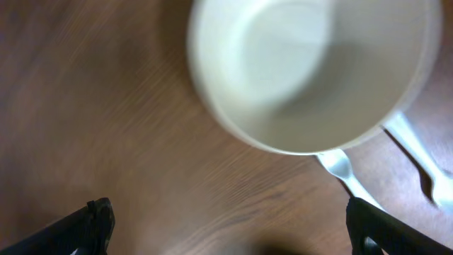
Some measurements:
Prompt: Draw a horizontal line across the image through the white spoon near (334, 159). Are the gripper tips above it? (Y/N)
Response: N.

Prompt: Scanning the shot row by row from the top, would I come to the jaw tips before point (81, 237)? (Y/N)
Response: Y.

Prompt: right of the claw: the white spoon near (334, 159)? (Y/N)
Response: Y.

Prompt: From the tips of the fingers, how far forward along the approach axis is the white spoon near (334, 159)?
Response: Roughly 13.5cm ahead of the tips.

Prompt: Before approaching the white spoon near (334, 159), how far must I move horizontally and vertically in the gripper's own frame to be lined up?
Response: You'd move 11.6cm right and 6.2cm down.

